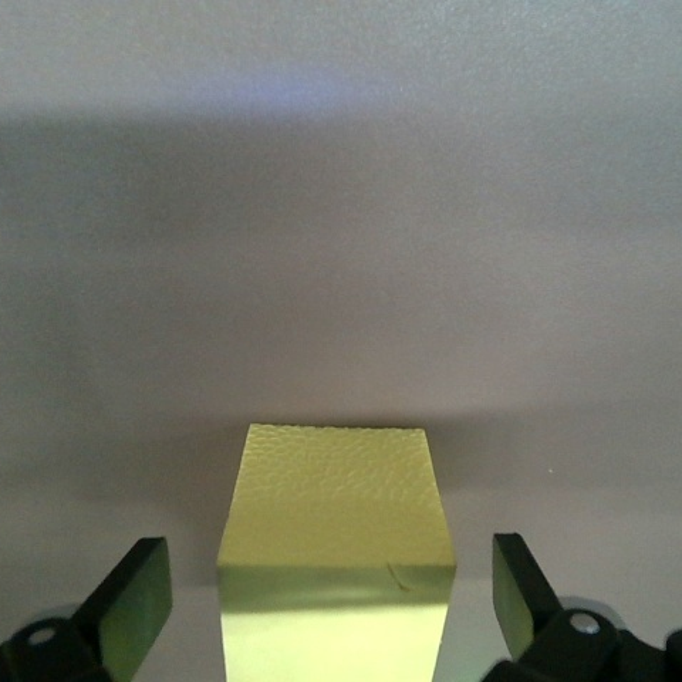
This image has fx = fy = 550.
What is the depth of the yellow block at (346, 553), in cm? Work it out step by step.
Physical span ≈ 5.8 cm
Opposite edges: (220, 553), (452, 553)
Apparent span = 452 − 220 = 232 px
Depth = focal length × physical span / apparent span = 550 × 5.8 / 232 = 13.8 cm
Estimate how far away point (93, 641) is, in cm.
11.0
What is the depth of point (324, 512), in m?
0.15
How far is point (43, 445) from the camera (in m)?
0.18
